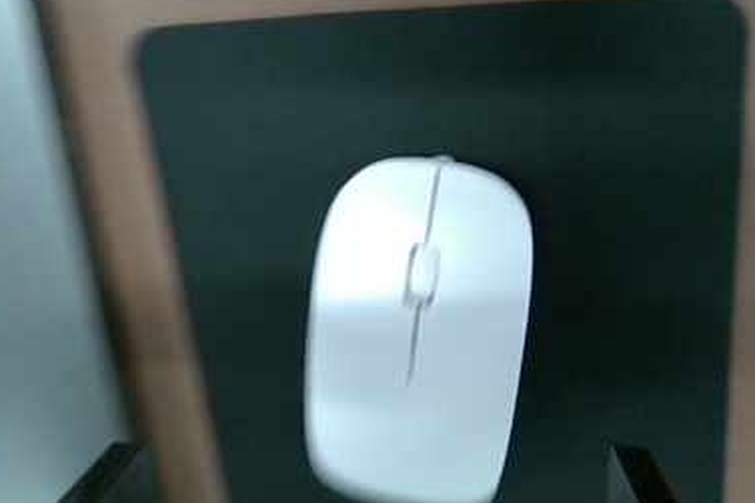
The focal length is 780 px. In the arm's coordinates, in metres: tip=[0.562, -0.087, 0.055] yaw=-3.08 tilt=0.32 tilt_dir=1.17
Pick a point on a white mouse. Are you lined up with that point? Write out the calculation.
White mouse: pixel (423, 333)
Going straight down, the gripper lands at: (422, 319)
Offset right in the picture ≈ 0.001 m
Offset up in the picture ≈ -0.005 m
Picture right, in the arm's axes = (cos(yaw), sin(yaw)) = (cos(-3.08), sin(-3.08)) = (-0.998, -0.062)
Picture up, in the arm's axes = (-sin(yaw), cos(yaw)) = (0.062, -0.998)
Move = offset right * picture right + offset up * picture up = 0.001 * (-0.998, -0.062) + (-0.005) * (0.062, -0.998) = (-0.001, 0.005) m
Target = tip + move = (0.562, -0.087) + (-0.001, 0.005) = (0.561, -0.082) m
Distance to move = sqrt((-0.001)^2 + 0.005^2) = 0.005 m
Lined up (within 0.02 m)? 0.005 < 0.02, so yes
